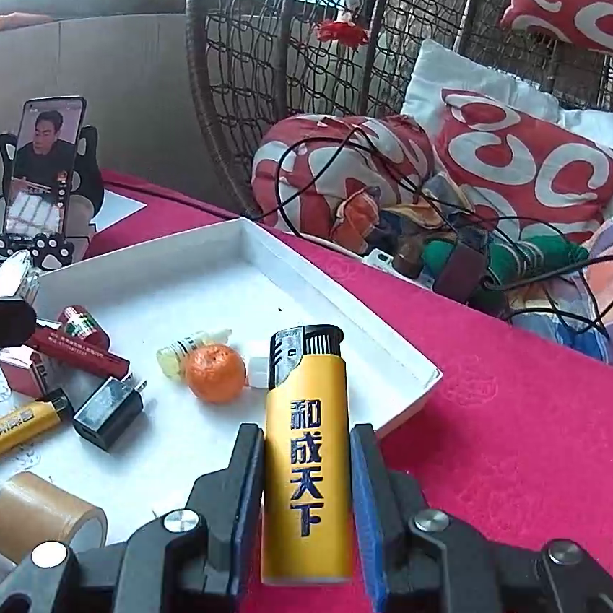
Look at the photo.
From the image, the width of the round fruit seen at (215, 371) is estimated at 41 millimetres.
Comparing the tray seen at (215, 276) with the magenta cloth seen at (536, 442), the object at greater depth is the tray.
The distance of the tray seen at (215, 276) from the round fruit seen at (215, 371) is about 149 millimetres.
